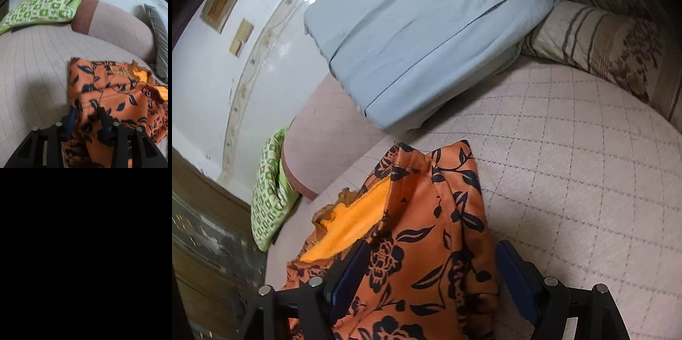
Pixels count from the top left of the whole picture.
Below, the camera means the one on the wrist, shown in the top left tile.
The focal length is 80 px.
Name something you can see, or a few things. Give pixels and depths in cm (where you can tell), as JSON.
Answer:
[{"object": "green patterned pillow", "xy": [37, 13]}, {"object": "pink-brown bolster", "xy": [112, 25], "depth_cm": 29.8}, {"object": "beige quilted bed cover", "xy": [28, 72], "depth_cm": 15.6}]

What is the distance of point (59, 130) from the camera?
7.0cm

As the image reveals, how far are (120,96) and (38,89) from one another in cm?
16.4

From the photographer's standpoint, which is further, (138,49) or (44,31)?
(138,49)

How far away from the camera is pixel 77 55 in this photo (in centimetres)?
22.1

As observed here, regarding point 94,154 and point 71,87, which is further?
point 71,87

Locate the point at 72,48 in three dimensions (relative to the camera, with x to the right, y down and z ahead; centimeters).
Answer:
(-3.7, -11.3, 23.6)

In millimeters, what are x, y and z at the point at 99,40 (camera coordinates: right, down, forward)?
(72, -200, 329)

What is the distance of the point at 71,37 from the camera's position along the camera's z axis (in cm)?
27.5

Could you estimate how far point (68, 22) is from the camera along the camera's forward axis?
337 millimetres

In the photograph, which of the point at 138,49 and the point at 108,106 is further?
the point at 138,49

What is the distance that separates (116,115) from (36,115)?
146mm

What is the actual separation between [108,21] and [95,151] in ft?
1.501

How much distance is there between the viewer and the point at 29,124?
106 millimetres

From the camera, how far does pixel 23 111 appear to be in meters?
0.113

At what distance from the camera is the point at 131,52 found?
369mm

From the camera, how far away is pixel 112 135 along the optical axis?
0.061m
